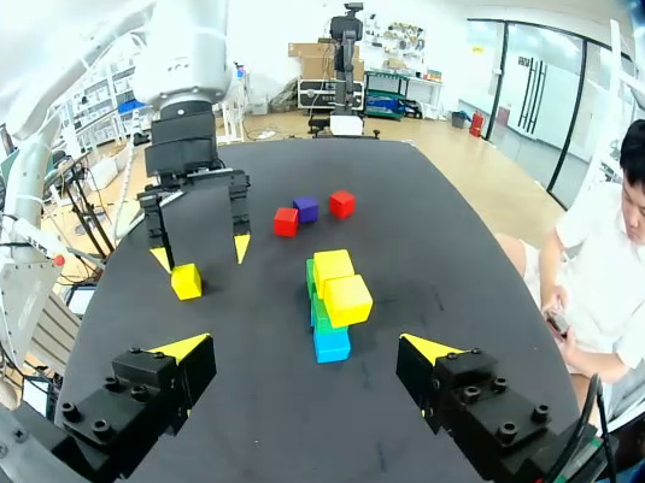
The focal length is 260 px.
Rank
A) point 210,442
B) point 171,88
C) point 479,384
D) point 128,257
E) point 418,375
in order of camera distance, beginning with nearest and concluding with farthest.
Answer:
1. point 479,384
2. point 418,375
3. point 210,442
4. point 171,88
5. point 128,257

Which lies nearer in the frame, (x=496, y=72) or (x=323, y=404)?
(x=323, y=404)

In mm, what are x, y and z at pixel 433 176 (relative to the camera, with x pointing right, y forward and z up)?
(257, 539, 152)

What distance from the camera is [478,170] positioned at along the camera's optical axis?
2.484 metres

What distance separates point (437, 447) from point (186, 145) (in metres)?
0.355

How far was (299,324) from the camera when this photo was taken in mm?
268

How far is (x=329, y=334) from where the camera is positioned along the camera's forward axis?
224mm

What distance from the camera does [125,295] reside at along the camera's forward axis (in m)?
0.275

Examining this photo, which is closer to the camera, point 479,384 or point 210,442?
point 479,384

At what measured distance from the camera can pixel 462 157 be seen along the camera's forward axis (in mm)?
2720

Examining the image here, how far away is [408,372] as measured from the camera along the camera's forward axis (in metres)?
0.088

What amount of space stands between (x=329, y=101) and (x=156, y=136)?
376.2 centimetres

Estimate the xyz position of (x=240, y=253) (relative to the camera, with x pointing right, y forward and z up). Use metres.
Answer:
(-0.096, 0.288, -0.014)

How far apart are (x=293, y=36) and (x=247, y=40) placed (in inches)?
28.21

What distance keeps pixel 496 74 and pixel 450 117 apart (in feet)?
4.441

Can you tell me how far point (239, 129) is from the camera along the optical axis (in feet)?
9.282

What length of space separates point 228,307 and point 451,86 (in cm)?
513.2

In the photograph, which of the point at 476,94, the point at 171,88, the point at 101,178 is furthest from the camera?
the point at 476,94

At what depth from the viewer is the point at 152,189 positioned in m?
0.239

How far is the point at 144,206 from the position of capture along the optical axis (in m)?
0.238

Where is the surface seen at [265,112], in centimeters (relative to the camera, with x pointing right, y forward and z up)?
(-88.2, 360.8, 205.3)

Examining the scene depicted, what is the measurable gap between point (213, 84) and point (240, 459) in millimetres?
363
